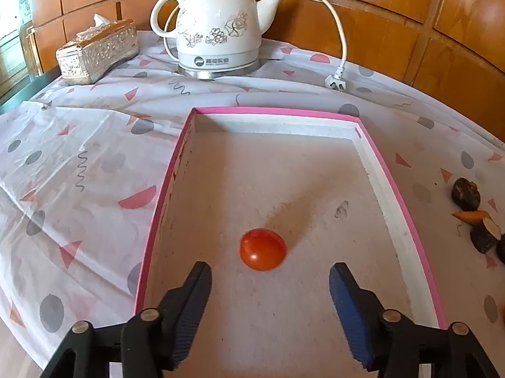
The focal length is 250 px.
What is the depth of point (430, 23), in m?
0.293
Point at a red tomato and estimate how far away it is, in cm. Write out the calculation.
Position in the image: (262, 249)
Endpoints: (238, 249), (287, 249)
Apparent size = 287 - 238 = 49 px
Actual size ≈ 3.2 cm
Depth = focal length · actual size / apparent size = 250 · 3.2 / 49 = 16.3 cm
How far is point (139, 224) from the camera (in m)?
0.184
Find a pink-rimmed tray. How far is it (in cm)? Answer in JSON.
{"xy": [388, 178], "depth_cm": 20.5}
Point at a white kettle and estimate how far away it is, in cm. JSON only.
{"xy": [216, 31], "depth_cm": 30.3}
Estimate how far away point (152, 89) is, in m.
0.324
